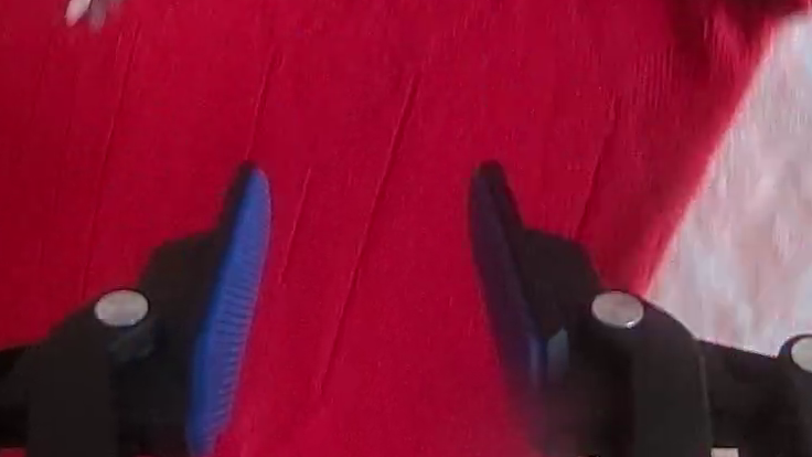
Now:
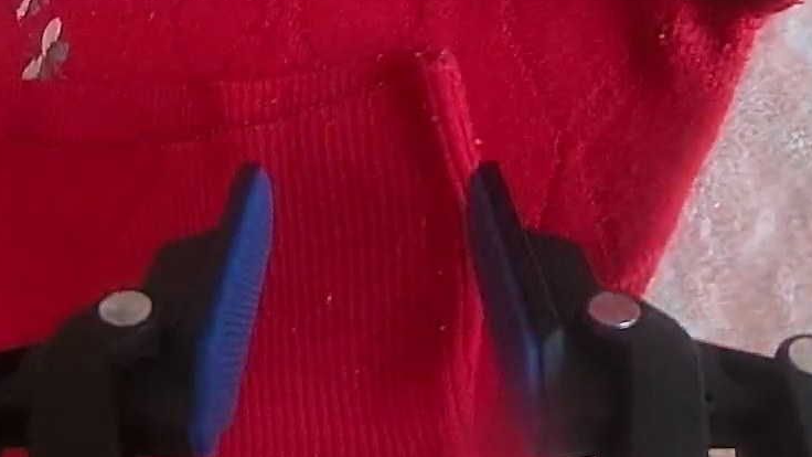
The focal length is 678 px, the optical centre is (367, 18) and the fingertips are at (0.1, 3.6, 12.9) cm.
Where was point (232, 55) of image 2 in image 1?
[314, 6]
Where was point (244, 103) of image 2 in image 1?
[321, 50]
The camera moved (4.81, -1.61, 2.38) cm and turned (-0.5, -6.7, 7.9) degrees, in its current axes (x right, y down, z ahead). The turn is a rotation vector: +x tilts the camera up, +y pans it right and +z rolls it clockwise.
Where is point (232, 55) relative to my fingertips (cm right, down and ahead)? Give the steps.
Match in image 1: (314, 6)
Lens distortion: small
With the camera's turn undone = (314, 6) rotated by (0.5, 6.7, -7.9) degrees = (392, 2)
Shift in x = 392 − 232 = 160 px
Pixels from centre = 392 − 367 = 25 px
Depth = (focal length × move right − pixels from centre × move ahead) / shift = (678 × 4.81 − 25 × 2.38) / 160 = (3261.18 − 59.5) / 160 = 3201.68 / 160 = 20.0 cm
Right of the camera = (x − centre x) × depth / focal length = (232 − 367) × 20.0 / 678 = -4.0 cm
Down from the camera = (y − centre y) × depth / focal length = (55 − 18) × 20.0 / 678 = 1.1 cm
Offset = (right, down, depth) − fingertips = (-4.0, 1.1, 20.0) − (0.1, 3.6, 12.9) = (-4.1, -2.5, 7.1) cm
Would the fingertips close on that exact spot? no
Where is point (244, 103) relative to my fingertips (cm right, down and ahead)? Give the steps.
Match in image 1: (321, 50)
Lens distortion: small
With the camera's turn undone = (321, 50) rotated by (0.5, 6.7, -7.9) degrees = (405, 45)
Shift in x = 405 − 244 = 161 px
Pixels from centre = 405 − 367 = 38 px
Depth = (focal length × move right − pixels from centre × move ahead) / shift = (678 × 4.81 − 38 × 2.38) / 161 = (3261.18 − 90.44) / 161 = 3170.74 / 161 = 19.7 cm
Right of the camera = (x − centre x) × depth / focal length = (244 − 367) × 19.7 / 678 = -3.6 cm
Down from the camera = (y − centre y) × depth / focal length = (103 − 18) × 19.7 / 678 = 2.5 cm
Offset = (right, down, depth) − fingertips = (-3.6, 2.5, 19.7) − (0.1, 3.6, 12.9) = (-3.7, -1.1, 6.8) cm
Would the fingertips close on that exact spot? no
